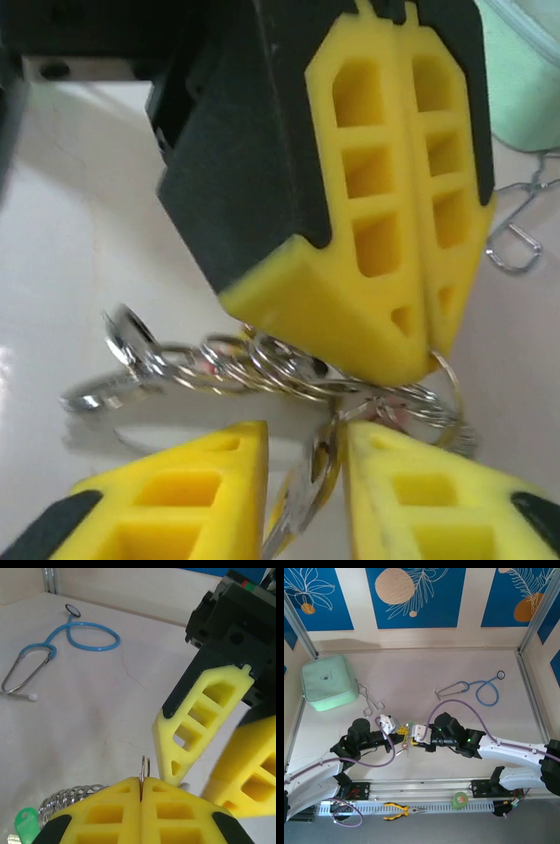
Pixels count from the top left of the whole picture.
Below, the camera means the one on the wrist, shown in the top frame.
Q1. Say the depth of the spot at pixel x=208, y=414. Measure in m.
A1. 0.233 metres.

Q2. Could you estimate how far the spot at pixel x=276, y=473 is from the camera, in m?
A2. It's about 0.225 metres away.

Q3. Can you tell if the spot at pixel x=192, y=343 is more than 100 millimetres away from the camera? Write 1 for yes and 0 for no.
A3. 1

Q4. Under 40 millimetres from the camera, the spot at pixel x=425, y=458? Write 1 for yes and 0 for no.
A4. 0

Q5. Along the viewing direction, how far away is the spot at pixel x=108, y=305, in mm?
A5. Approximately 251 millimetres.

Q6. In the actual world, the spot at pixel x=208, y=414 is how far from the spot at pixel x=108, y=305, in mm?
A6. 80 millimetres or so.

